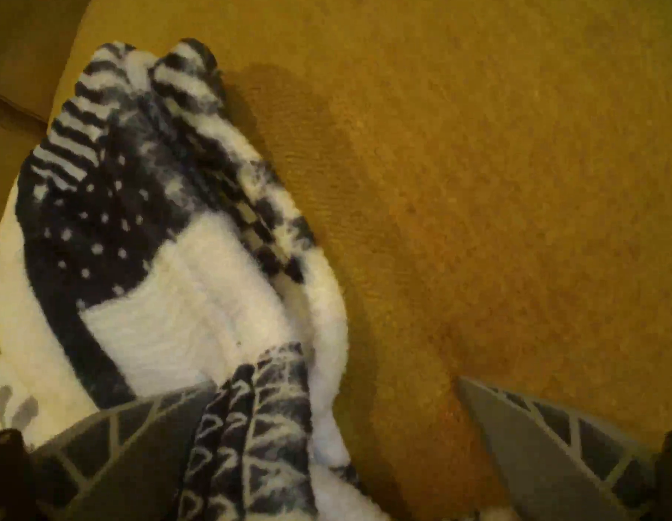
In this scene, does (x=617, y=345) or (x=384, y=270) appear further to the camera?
(x=384, y=270)

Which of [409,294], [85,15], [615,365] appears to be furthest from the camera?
[85,15]

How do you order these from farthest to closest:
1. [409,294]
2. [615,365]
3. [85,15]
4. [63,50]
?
[63,50] → [85,15] → [409,294] → [615,365]

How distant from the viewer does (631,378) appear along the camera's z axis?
74 mm

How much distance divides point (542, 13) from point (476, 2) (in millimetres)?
19

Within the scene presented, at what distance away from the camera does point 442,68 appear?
101mm

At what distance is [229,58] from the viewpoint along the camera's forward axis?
15.1cm

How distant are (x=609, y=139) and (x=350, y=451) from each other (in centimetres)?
12.0

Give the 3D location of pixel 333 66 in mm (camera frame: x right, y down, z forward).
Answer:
(-1, -65, 121)

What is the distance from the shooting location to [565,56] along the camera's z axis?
0.083 metres

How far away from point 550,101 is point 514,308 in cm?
5.3

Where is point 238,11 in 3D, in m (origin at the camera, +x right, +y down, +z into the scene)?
(-0.042, -0.108, 0.149)

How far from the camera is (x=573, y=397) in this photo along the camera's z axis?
81mm

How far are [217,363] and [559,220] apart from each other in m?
0.104

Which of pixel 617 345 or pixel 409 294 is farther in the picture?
pixel 409 294

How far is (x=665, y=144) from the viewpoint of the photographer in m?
0.072

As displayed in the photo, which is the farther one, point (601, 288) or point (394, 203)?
point (394, 203)

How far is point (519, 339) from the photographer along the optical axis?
0.291 ft

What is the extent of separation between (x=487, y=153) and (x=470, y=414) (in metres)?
0.071

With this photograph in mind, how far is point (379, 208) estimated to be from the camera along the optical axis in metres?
0.111

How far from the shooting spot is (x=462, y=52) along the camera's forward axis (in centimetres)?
9.7

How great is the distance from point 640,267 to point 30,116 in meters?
0.649

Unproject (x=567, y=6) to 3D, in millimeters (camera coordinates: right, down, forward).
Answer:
(60, -68, 83)
